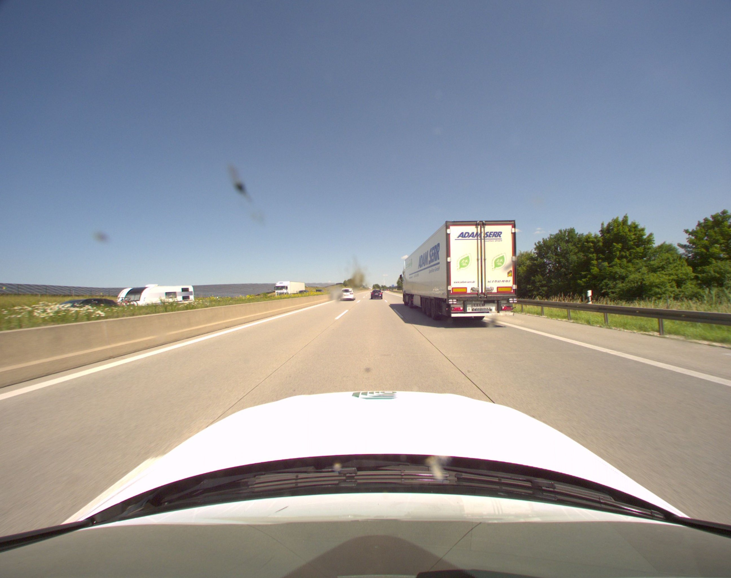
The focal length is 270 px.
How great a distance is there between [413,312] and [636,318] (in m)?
10.1

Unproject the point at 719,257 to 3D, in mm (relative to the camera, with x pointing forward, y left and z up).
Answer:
(24836, -31695, 2700)

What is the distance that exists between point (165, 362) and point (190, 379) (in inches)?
72.2

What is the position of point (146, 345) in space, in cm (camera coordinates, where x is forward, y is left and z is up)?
(742, 608, -154)

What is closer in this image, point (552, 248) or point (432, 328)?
point (432, 328)

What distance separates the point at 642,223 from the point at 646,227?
763 millimetres

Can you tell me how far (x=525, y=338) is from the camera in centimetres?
800

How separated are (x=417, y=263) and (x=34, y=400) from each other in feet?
50.3

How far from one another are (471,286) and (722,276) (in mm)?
29600

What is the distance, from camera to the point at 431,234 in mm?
12759

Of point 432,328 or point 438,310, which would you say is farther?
point 438,310

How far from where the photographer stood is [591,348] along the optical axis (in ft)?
21.3

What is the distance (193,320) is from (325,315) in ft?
24.2

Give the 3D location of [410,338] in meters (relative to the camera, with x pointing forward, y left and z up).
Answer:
(8.25, -1.20, -1.53)

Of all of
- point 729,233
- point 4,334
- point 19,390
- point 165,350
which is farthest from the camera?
point 729,233

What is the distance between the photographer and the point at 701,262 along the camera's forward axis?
26.2 m

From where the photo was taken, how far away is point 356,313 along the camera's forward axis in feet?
57.2

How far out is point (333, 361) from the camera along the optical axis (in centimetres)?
574

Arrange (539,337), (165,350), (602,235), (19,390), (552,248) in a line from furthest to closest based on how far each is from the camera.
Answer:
1. (552,248)
2. (602,235)
3. (539,337)
4. (165,350)
5. (19,390)

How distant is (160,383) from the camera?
15.2 ft

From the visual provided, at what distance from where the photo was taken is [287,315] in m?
16.6

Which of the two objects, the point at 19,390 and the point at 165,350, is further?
the point at 165,350

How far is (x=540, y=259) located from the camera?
44924 millimetres
